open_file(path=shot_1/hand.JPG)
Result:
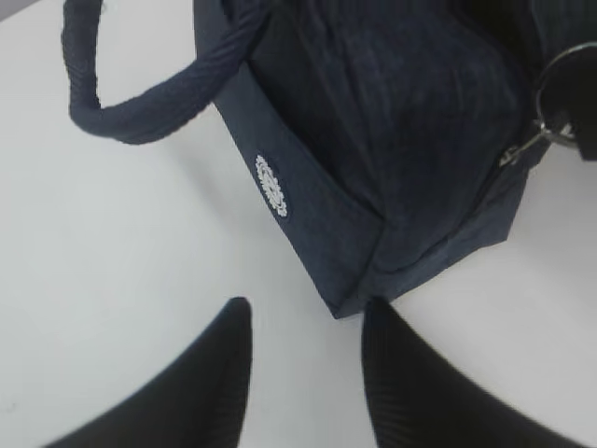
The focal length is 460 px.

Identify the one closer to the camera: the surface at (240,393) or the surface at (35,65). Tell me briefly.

The surface at (240,393).

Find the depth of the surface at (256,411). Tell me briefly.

Looks like 24 cm.

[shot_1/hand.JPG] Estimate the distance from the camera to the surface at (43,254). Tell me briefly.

Depth: 29 cm.

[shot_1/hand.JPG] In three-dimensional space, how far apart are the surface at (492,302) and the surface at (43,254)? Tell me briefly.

It's about 27 cm.

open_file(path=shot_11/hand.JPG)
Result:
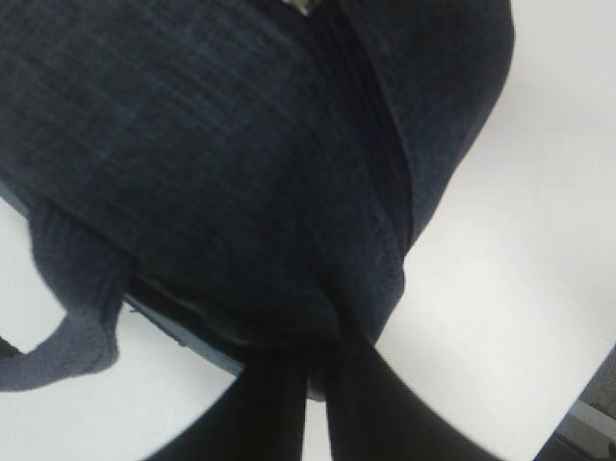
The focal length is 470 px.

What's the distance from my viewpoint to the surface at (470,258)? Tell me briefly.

26 cm.

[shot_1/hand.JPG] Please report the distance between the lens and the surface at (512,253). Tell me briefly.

I'd estimate 27 cm.

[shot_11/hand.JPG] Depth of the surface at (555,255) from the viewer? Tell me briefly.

It's about 26 cm away.

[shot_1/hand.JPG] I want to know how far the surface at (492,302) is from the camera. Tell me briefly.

It's roughly 26 cm from the lens.

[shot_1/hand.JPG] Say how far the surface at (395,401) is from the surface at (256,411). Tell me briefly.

My estimate is 17 cm.

